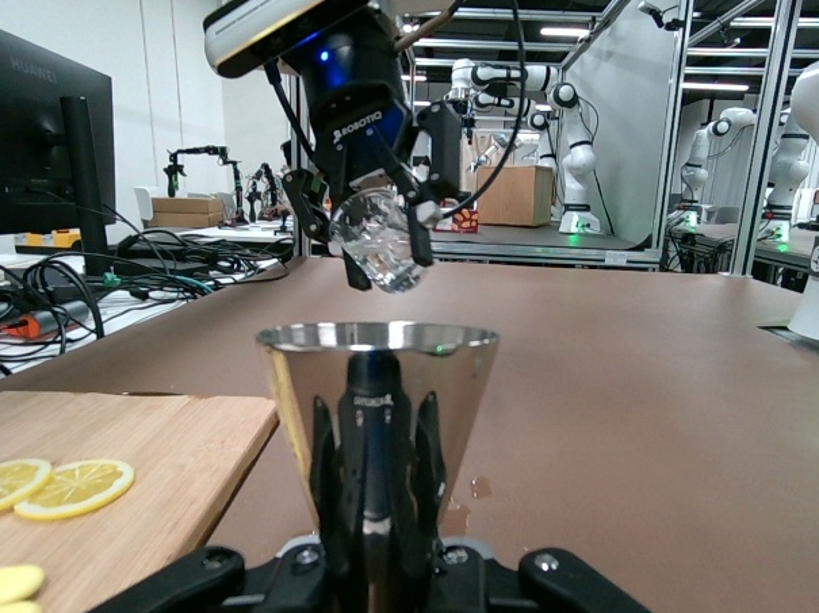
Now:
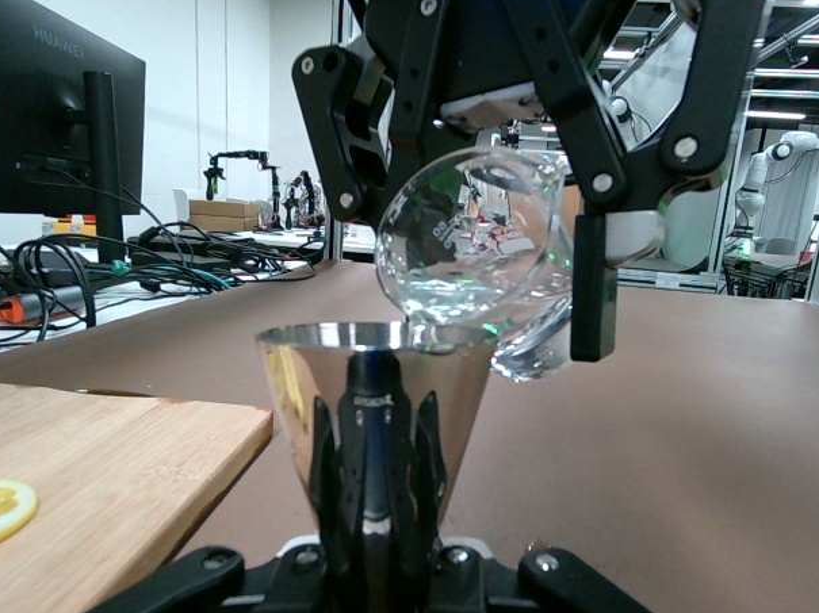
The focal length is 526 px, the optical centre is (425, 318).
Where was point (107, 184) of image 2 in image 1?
[90, 201]
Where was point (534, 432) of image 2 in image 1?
[482, 403]
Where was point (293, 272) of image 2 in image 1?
[267, 272]
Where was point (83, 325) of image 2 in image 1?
[94, 336]
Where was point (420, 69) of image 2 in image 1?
moved
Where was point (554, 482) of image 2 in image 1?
[495, 438]
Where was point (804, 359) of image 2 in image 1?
[711, 329]
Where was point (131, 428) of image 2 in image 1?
[177, 419]
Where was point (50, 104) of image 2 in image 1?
[31, 130]
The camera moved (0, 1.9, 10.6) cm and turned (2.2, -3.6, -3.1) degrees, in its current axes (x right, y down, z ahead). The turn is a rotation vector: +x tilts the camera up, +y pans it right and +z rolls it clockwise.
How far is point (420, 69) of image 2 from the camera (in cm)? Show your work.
Same point in image 1: it moved, so can't triangulate
Depth by eye ≈ 16.7 cm
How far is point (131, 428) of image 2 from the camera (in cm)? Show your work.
Same point in image 1: (177, 419)
Lens distortion: small
Without the rotation = (177, 419) rotated by (-2.2, 3.6, 3.1) degrees = (209, 425)
Disparity in x = 209 - 131 = 78 px
Pixels from centre = 209 - 425 = -216 px
Depth = (focal length × move right - pixels from centre × move ahead) / disparity = (526 × 0 - (-216) × 10.6) / 78 = (0 - (-2289.6)) / 78 = 2289.6 / 78 = 29.4 cm
